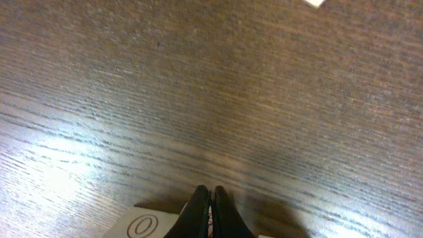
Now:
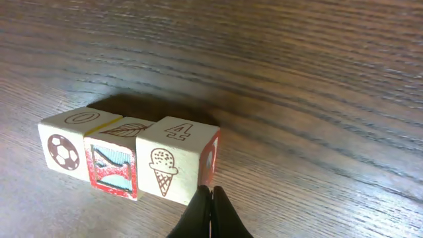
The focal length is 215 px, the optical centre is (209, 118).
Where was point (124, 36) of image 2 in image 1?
[180, 139]
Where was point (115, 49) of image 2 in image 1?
[167, 150]
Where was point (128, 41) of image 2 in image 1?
[184, 145]
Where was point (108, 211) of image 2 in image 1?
out of view
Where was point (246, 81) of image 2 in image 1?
[301, 197]
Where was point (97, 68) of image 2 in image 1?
[141, 163]
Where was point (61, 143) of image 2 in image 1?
out of view
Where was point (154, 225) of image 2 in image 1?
out of view
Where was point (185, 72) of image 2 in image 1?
[241, 181]
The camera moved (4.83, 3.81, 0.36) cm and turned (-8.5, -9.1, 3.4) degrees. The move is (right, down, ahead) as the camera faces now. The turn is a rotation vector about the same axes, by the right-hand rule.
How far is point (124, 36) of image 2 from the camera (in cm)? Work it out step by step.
Match in image 1: (180, 139)
Lens distortion: small
Without the rotation = (180, 139) rotated by (8.5, 9.1, -3.4) degrees = (215, 108)
Parallax in x = 215 - 124 = 91 px
Pixels from centre = 215 - 209 = 6 px
Depth = (focal length · move right - pixels from centre · move ahead) / parallax = (215 · 4.83 - 6 · 0.36) / 91 = (1038.45 - 2.16) / 91 = 1036.29 / 91 = 11.4 cm
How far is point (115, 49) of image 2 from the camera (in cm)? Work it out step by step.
Match in image 1: (167, 150)
Lens distortion: small
Without the rotation = (167, 150) rotated by (8.5, 9.1, -3.4) degrees = (203, 119)
Parallax in x = 203 - 115 = 88 px
Pixels from centre = 203 - 209 = -6 px
Depth = (focal length · move right - pixels from centre · move ahead) / parallax = (215 · 4.83 - (-6) · 0.36) / 88 = (1038.45 - (-2.16)) / 88 = 1040.61 / 88 = 11.8 cm
